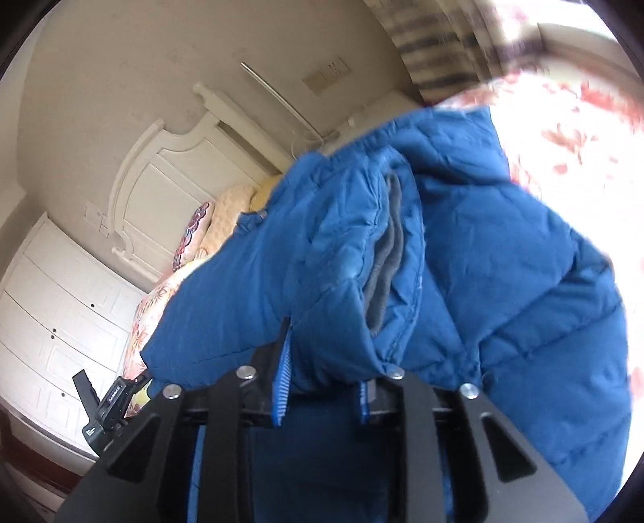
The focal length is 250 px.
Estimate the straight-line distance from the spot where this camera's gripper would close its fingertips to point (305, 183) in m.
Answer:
0.201

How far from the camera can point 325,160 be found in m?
0.288

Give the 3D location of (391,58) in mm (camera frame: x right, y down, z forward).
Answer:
(260, -761, 655)

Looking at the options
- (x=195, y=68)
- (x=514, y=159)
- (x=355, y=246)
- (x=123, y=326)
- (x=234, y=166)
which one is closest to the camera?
(x=355, y=246)

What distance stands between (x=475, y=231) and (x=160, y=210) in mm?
1489

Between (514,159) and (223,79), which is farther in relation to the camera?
(223,79)

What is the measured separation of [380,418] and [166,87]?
1235 millimetres

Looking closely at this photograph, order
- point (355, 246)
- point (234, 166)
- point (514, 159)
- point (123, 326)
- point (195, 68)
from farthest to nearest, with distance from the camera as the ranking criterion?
1. point (123, 326)
2. point (234, 166)
3. point (195, 68)
4. point (514, 159)
5. point (355, 246)

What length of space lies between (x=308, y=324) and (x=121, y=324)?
7.785 feet

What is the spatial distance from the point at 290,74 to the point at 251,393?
100.4cm

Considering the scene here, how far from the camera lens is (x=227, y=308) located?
189 mm

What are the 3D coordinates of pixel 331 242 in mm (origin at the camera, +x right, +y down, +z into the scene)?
(5, -11, 121)

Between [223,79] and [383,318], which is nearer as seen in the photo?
[383,318]

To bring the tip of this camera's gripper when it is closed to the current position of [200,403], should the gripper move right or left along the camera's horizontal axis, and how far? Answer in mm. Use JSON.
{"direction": "left", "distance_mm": 41}

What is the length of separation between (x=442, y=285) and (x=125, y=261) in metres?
2.140

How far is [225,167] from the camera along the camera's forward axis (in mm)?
1003

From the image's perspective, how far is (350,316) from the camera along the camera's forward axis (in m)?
0.090

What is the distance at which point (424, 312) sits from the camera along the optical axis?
0.095m

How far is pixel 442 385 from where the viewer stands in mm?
80

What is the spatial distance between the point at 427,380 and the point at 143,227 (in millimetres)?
1695

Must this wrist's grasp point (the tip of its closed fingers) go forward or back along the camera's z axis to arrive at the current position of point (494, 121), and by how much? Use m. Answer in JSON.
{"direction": "forward", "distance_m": 0.033}

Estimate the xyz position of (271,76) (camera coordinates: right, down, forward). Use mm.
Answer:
(-188, -714, 730)

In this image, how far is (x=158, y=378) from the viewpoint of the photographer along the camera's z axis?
0.244 meters

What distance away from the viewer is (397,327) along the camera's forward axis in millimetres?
92

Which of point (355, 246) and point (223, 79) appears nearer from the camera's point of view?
point (355, 246)

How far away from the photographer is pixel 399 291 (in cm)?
9.7

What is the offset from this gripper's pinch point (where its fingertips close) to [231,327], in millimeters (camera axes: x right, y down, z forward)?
(-67, 9, 41)
